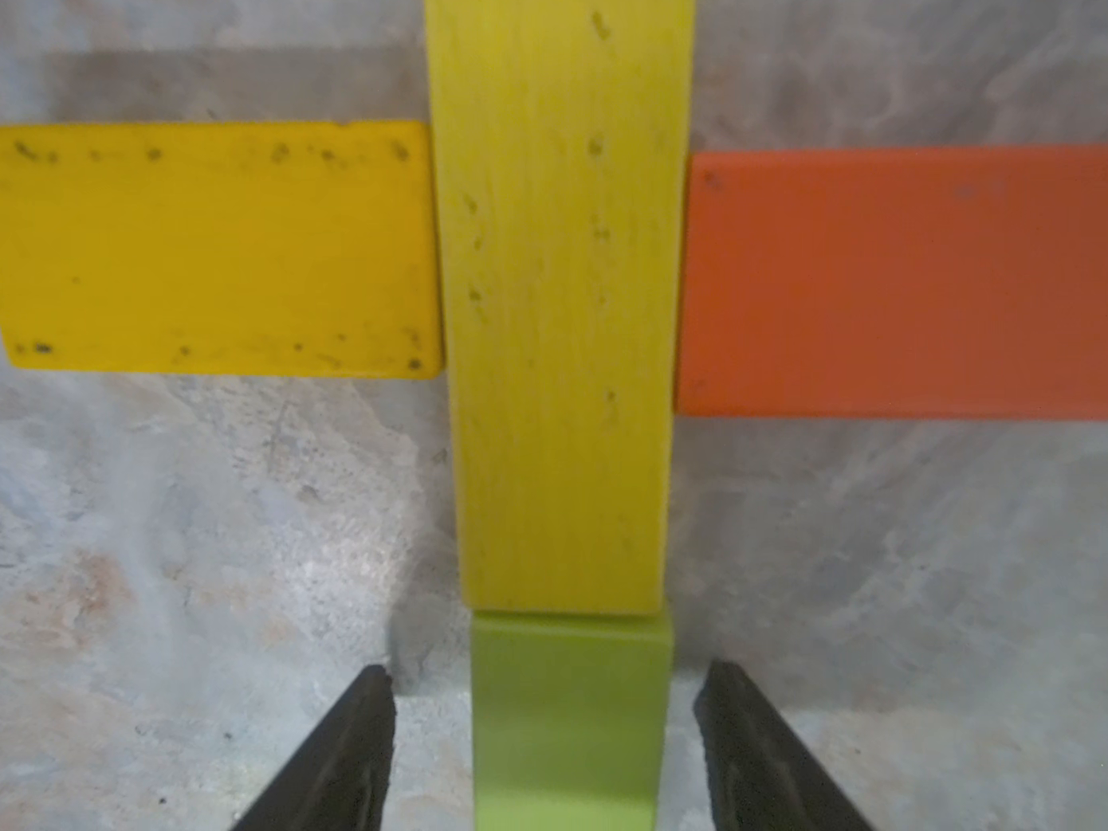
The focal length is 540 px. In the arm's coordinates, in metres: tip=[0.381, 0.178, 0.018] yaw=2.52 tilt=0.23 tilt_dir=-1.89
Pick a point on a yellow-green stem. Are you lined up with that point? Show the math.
Yellow-green stem: pixel (571, 720)
Going straight down, the gripper lands at: (551, 687)
Offset right in the picture ~ 0.004 m
Offset up in the picture ~ 0.009 m, ignoring height (the point only appears below the landing spot because of the viewpoint)
Picture right, in the arm's axes = (cos(yaw), sin(yaw)) = (cos(2.52), sin(2.52)) = (-0.813, 0.582)
Picture up, in the arm's axes = (-sin(yaw), cos(yaw)) = (-0.582, -0.813)
Move = offset right * picture right + offset up * picture up = 0.004 * (-0.813, 0.582) + 0.009 * (-0.582, -0.813) = (-0.008, -0.005) m
New position = tip + move = (0.381, 0.178) + (-0.008, -0.005) = (0.373, 0.173) m
Distance to move = sqrt((-0.008)**2 + (-0.005)**2) = 0.009 m
Lined up (within 0.02 m)? 0.009 < 0.02, so yes
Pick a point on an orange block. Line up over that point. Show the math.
Orange block: pixel (957, 280)
Going straight down, the gripper lands at: (551, 687)
Offset right in the picture ~ 0.048 m
Offset up in the picture ~ 0.069 m
Picture right, in the arm's axes = (cos(yaw), sin(yaw)) = (cos(2.52), sin(2.52)) = (-0.813, 0.582)
Picture up, in the arm's axes = (-sin(yaw), cos(yaw)) = (-0.582, -0.813)
Move = offset right * picture right + offset up * picture up = 0.048 * (-0.813, 0.582) + 0.069 * (-0.582, -0.813) = (-0.079, -0.028) m
New position = tip + move = (0.381, 0.178) + (-0.079, -0.028) = (0.302, 0.150) m
Distance to move = sqrt((-0.079)**2 + (-0.028)**2) = 0.084 m
Already lined up (within 0.02 m)? 0.084 >= 0.02, so no
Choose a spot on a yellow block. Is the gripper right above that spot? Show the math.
Yellow block: pixel (203, 248)
Going straight down, the gripper lands at: (551, 687)
Offset right in the picture ~ -0.043 m
Offset up in the picture ~ 0.071 m
Picture right, in the arm's axes = (cos(yaw), sin(yaw)) = (cos(2.52), sin(2.52)) = (-0.813, 0.582)
Picture up, in the arm's axes = (-sin(yaw), cos(yaw)) = (-0.582, -0.813)
Move = offset right * picture right + offset up * picture up = -0.043 * (-0.813, 0.582) + 0.071 * (-0.582, -0.813) = (-0.006, -0.083) m
New position = tip + move = (0.381, 0.178) + (-0.006, -0.083) = (0.375, 0.095) m
Distance to move = sqrt((-0.006)**2 + (-0.083)**2) = 0.083 m
Lined up (within 0.02 m)? 0.083 >= 0.02, so no
